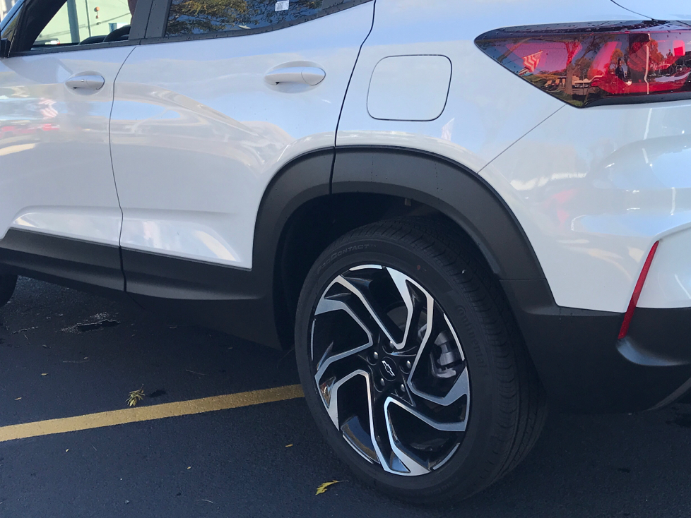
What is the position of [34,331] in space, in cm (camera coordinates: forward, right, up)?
(461, -152, -35)

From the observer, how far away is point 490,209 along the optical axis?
231 centimetres

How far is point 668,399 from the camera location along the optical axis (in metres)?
2.31

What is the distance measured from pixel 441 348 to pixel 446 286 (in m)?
0.24

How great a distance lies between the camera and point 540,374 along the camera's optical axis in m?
2.39

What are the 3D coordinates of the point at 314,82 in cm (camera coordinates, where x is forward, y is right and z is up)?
(268, -9, 52)

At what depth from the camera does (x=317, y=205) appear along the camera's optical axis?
2804mm

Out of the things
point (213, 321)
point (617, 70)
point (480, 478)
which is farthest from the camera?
point (213, 321)

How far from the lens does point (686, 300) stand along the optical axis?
2136 millimetres

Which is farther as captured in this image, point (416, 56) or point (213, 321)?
point (213, 321)

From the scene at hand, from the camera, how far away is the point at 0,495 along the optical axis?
120 inches

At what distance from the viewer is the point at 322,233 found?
2976mm

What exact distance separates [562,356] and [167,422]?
173 centimetres

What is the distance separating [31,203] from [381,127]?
1.94 m

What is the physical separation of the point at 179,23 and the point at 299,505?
1.68 m

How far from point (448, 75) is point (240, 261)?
1.02 meters

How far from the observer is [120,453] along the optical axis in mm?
3263

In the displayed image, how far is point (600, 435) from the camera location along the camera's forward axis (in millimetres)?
3141

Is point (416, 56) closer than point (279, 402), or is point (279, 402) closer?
point (416, 56)

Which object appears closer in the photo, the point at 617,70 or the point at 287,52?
the point at 617,70

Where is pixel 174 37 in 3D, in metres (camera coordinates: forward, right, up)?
(3.19, -0.60, 0.77)

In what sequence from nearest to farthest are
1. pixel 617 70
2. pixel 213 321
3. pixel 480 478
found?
pixel 617 70 < pixel 480 478 < pixel 213 321

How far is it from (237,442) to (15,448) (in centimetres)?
79
